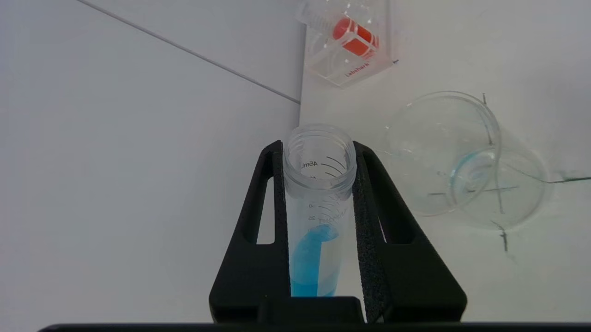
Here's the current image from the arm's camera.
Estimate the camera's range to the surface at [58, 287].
27.5 cm
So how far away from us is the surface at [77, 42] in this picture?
32.7 cm
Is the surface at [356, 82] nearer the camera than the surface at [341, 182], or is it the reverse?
the surface at [341, 182]
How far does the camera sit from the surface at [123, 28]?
35.9 cm
